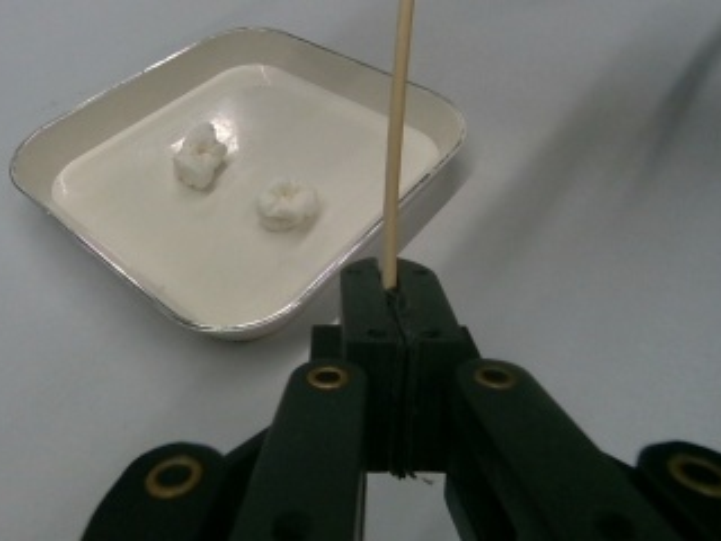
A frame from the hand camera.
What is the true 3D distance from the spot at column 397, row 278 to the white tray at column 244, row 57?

Straight line: 21.7 cm.

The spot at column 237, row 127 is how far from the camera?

That's 23.2 cm.

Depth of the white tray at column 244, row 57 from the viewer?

26.3 cm, roughly.

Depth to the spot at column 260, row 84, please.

It's roughly 25.6 cm from the lens.

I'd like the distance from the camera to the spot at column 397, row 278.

The spot at column 397, row 278 sits about 9.5 cm away.

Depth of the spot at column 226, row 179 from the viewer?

Around 21.0 cm.

